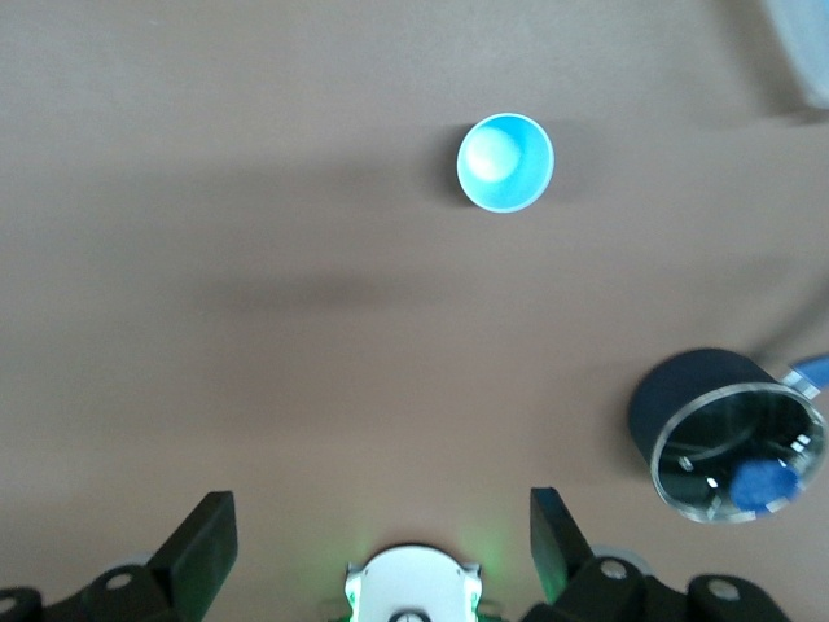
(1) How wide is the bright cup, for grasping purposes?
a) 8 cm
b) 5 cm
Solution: a)
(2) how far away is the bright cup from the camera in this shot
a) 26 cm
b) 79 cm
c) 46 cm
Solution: c)
